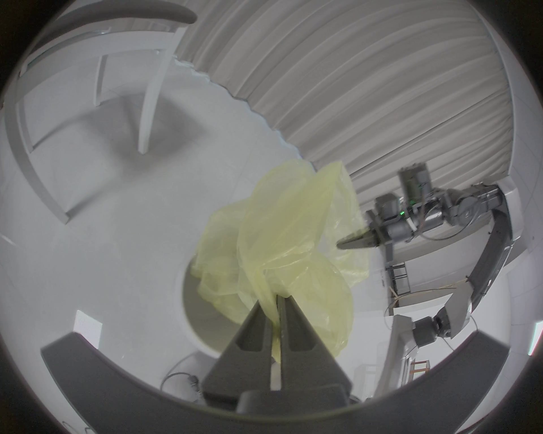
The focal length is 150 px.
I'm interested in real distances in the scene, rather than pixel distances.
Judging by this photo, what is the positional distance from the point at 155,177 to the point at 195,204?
0.165 m

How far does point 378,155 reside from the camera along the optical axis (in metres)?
1.096

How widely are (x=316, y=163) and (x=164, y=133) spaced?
1.269 meters

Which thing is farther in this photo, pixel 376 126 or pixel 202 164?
pixel 376 126

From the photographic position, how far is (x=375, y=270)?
5.655 feet

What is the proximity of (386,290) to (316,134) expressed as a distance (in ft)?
8.610

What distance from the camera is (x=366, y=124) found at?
924 mm

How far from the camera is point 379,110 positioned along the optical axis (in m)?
0.797

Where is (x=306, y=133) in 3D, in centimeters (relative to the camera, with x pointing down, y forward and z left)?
(-72.4, 112.6, -29.6)

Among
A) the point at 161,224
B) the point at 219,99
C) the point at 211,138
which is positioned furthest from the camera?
the point at 219,99

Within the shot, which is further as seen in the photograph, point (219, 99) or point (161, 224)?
point (219, 99)

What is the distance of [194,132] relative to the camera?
0.566 metres

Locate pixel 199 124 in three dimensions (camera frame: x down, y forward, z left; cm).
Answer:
(-46.4, 60.2, 35.8)

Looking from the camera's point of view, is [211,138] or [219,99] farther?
[219,99]

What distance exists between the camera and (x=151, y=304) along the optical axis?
26.7cm

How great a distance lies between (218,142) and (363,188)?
1.540 metres

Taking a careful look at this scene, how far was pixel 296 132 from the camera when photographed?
110.7 cm

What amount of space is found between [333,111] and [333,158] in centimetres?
44.4

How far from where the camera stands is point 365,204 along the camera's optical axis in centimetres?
166.9

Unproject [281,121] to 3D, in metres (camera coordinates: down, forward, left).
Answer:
(-0.775, 1.044, -0.075)

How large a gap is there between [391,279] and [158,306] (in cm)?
377.4

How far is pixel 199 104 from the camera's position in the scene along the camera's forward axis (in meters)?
0.652

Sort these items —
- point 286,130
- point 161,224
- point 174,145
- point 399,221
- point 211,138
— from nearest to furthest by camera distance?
1. point 399,221
2. point 161,224
3. point 174,145
4. point 211,138
5. point 286,130
